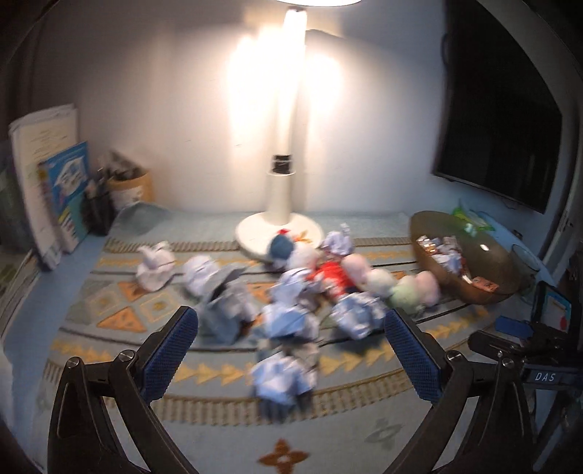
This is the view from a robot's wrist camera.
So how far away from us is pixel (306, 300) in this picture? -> around 27.0 centimeters
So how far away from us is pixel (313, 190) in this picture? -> around 47.7 centimeters
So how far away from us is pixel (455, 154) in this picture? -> around 34.5 centimeters
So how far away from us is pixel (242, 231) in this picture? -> around 39.3 centimeters
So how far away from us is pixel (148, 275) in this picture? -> around 26.0 centimeters
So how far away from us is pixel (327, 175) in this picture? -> around 46.1 centimeters
